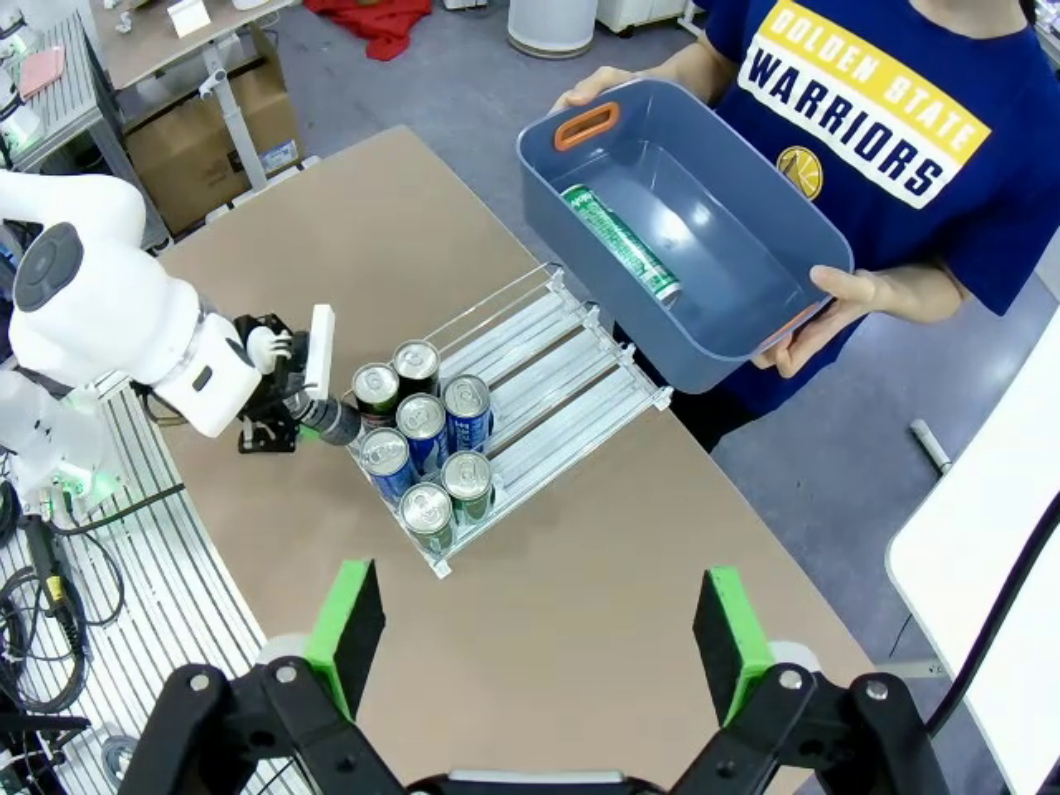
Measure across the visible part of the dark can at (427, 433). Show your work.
Real size ≈ 4.1 cm
Opposite edges: (406, 436), (446, 431)
Apparent size = √((446 - 406)² + (436 - 431)²) = 40 px
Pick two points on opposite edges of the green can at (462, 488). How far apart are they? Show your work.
Real size ≈ 4.8 cm
Opposite edges: (445, 491), (493, 484)
Apparent size = √((493 - 445)² + (491 - 484)²) = 49 px
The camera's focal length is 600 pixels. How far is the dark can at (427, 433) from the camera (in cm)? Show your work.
Depth = focal length · real size / apparent size = 600 · 4.1 / 40 = 61.5 cm
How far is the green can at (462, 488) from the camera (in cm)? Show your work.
Depth = focal length · real size / apparent size = 600 · 4.8 / 49 = 58.8 cm
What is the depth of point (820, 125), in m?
0.521
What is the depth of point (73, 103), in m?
1.186
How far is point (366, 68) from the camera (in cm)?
225.7
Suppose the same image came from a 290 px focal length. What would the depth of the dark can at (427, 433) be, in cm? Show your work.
Depth = focal length · real size / apparent size = 290 · 4.1 / 40 = 29.7 cm
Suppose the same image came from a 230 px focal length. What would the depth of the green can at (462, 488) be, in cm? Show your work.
Depth = focal length · real size / apparent size = 230 · 4.8 / 49 = 22.5 cm
